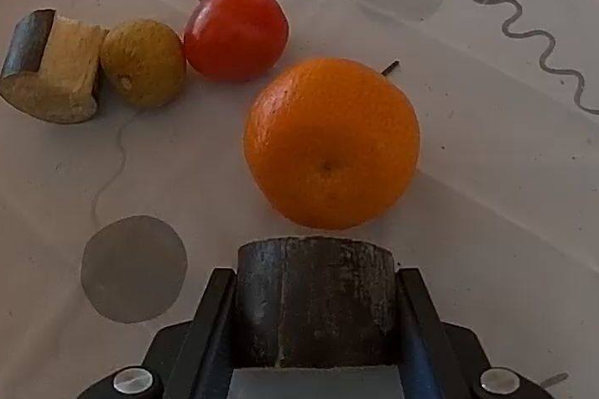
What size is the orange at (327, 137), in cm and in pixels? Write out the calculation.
Physical size ~ 3.9 cm
Endpoints: (275, 78), (388, 207)
Size in the image = sqrt((388 - 275)**2 + (207 - 78)**2) = 171 px
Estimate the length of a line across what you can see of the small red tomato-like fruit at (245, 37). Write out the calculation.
Physical size ~ 2.9 cm
Endpoints: (193, 11), (280, 55)
Size in the image = sqrt((280 - 193)**2 + (55 - 11)**2) = 97 px
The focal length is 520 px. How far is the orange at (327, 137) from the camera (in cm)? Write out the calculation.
Distance from the camera = focal length * physical size / size in the image = 520 * 3.9 / 171 = 11.9 cm
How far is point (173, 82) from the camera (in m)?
0.144
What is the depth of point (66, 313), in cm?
12.6
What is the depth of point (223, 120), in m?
0.149
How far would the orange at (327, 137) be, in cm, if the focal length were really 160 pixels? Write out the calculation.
Distance from the camera = focal length * physical size / size in the image = 160 * 3.9 / 171 = 3.6 cm
